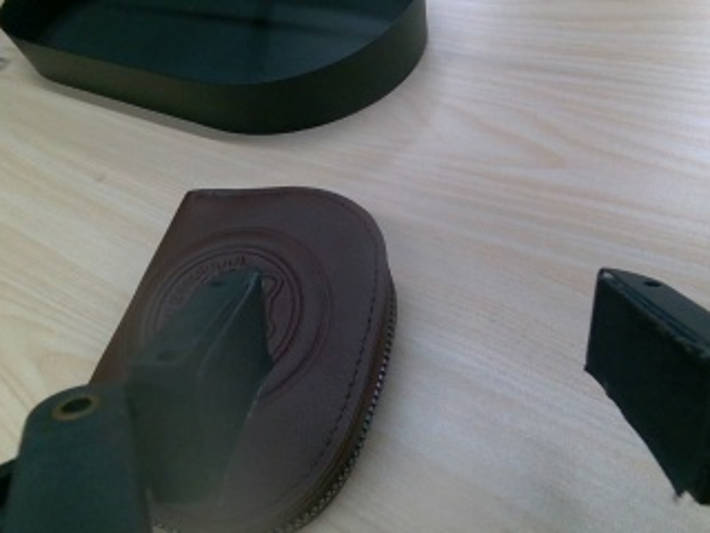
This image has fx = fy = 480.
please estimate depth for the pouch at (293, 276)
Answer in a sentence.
The range from the camera to the pouch at (293, 276) is 15.4 cm.
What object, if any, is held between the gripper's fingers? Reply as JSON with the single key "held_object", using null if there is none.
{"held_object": null}
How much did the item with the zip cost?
The photo doesn't show what it cost, so I can't tell.
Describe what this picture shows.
A dark brown zipped pouch with an embossed round emblem lies on a pale wood-grain surface, with a dark shallow tray behind it and open dark gripper fingers in the foreground.
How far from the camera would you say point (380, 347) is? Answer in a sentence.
The camera's distance to point (380, 347) comes out to 14.4 cm.
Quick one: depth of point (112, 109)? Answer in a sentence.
Relative to the camera, point (112, 109) sits at a depth of 28.4 cm.
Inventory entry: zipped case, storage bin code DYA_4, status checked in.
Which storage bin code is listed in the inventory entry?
The storage bin code listed is DYA_4.
